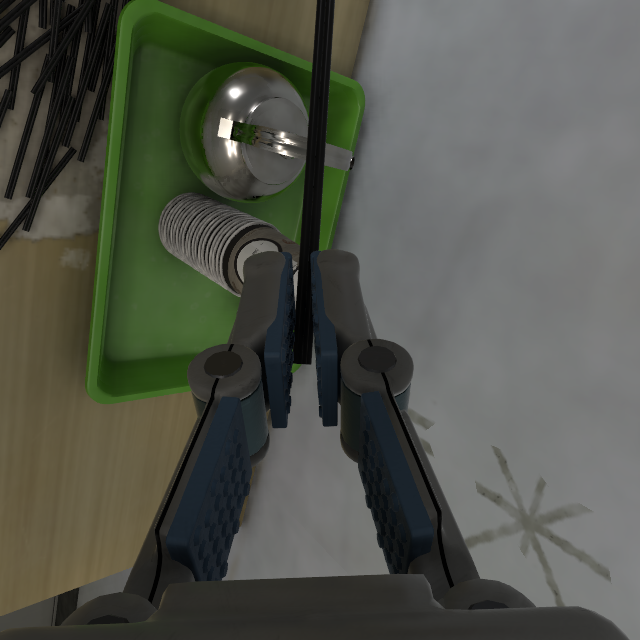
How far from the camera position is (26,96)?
42.4 centimetres

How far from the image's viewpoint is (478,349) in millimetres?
523

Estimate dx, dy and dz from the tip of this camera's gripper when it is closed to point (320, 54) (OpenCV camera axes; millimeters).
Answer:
(5, -84, 25)

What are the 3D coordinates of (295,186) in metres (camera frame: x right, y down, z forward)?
(-0.031, -0.171, 0.641)

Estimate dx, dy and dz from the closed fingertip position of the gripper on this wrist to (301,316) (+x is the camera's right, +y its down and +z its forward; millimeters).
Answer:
(-1, 0, 16)

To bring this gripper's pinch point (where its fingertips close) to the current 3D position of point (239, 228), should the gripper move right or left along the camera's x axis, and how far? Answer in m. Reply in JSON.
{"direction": "left", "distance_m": 0.068}

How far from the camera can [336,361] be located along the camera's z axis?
10.7 cm

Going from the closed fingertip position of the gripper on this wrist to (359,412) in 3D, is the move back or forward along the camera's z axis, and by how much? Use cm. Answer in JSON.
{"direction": "back", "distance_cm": 3.4}

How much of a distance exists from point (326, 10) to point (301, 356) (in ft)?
0.370

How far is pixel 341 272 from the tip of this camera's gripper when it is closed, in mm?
16

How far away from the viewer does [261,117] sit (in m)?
0.464

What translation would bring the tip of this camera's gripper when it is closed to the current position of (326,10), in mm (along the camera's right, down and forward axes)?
(7, -100, 27)

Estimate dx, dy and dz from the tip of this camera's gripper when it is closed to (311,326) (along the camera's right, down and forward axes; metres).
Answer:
(0.002, 0.003, 0.016)

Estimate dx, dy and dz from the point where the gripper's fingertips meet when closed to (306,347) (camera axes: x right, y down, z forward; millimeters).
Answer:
(1, 10, 15)

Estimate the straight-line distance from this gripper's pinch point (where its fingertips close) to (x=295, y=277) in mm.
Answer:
279

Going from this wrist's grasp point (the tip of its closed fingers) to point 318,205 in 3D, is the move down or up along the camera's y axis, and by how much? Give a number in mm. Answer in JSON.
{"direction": "up", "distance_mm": 34}

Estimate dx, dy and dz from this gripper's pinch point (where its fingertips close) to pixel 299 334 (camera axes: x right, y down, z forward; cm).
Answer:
(-0.2, 0.6, 1.5)

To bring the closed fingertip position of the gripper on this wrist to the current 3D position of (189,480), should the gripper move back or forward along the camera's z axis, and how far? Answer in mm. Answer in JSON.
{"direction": "back", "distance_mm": 55}
